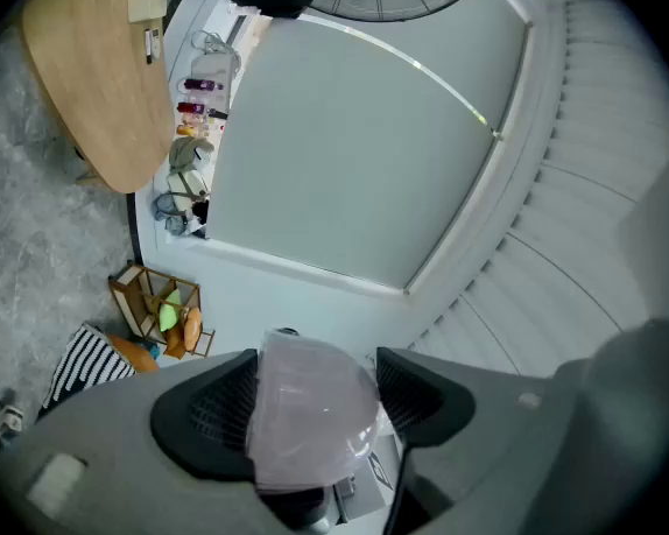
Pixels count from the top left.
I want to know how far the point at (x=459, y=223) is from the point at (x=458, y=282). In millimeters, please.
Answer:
~581 mm
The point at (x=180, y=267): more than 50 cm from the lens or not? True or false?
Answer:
true
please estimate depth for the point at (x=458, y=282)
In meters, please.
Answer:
~1.565 m
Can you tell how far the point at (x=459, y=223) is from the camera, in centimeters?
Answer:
~145.2 cm
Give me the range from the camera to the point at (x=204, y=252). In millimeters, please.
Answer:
~1116 mm
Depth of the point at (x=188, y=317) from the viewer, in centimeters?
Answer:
~105.2 cm
